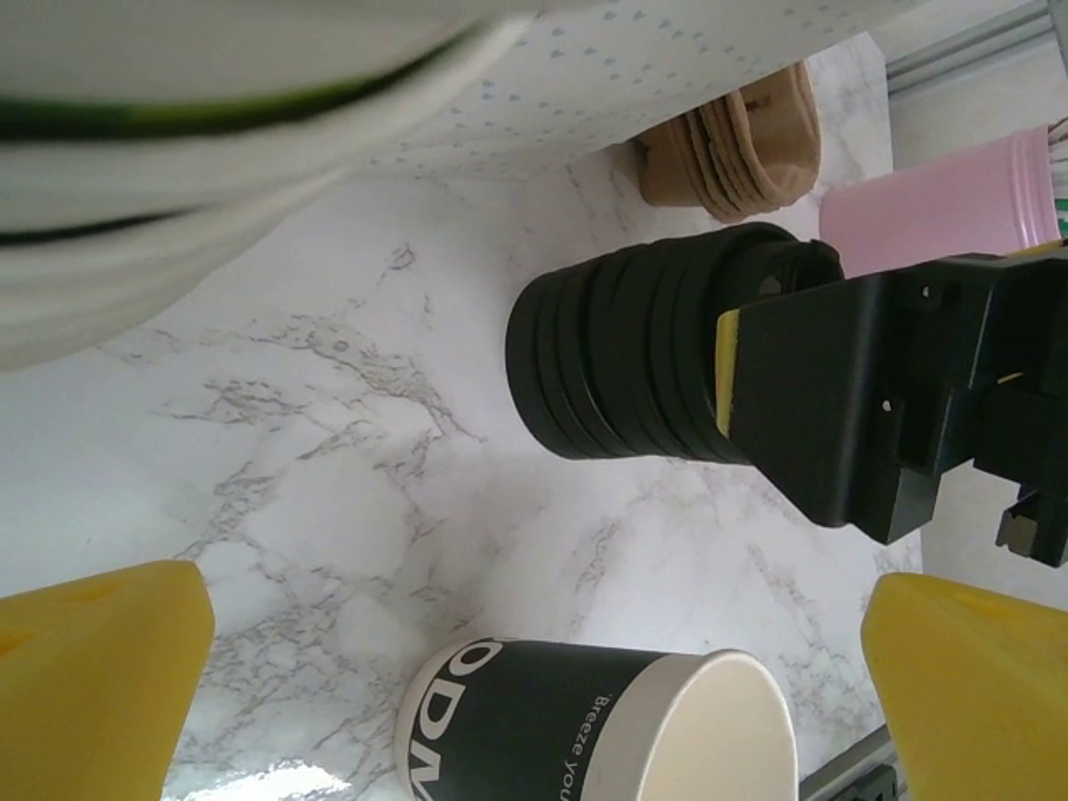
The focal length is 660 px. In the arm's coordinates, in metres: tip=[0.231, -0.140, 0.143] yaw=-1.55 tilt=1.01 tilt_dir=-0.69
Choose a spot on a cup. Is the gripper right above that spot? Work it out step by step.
Cup: pixel (506, 718)
Spot straight below the gripper: (202, 554)
Error right in the picture ≈ 0.068 m
Error up in the picture ≈ -0.045 m
Picture right, in the arm's axes = (cos(yaw), sin(yaw)) = (cos(-1.55), sin(-1.55)) = (0.021, -1.000)
Picture up, in the arm's axes = (-sin(yaw), cos(yaw)) = (1.000, 0.021)
Move = error right × picture right + error up × picture up = 0.068 × (0.021, -1.000) + (-0.045) × (1.000, 0.021) = (-0.044, -0.069) m
Target = tip + move = (0.231, -0.140) + (-0.044, -0.069) = (0.187, -0.209) m
Distance to move = √((-0.044)² + (-0.069)²) = 0.082 m
Lined up (within 0.02 m)? 0.082 ≥ 0.02, so no
